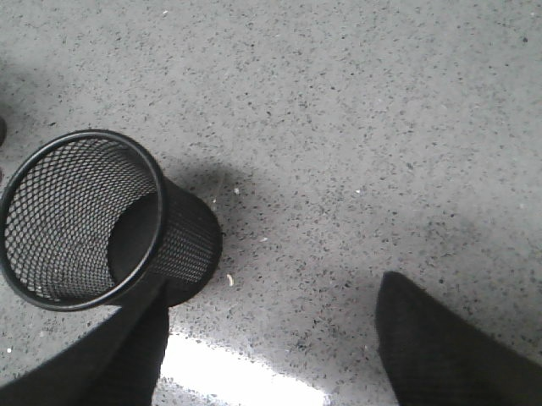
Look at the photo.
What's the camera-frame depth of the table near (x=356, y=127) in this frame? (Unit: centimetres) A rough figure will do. Around 29 centimetres.
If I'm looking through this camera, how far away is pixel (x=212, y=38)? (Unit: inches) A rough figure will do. Around 13 inches.
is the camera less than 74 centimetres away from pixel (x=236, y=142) Yep.
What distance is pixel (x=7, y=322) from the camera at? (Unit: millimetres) Around 289 millimetres.
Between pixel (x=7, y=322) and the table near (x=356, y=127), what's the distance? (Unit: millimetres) Around 277 millimetres.
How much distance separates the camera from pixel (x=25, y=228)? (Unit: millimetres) Around 219 millimetres.
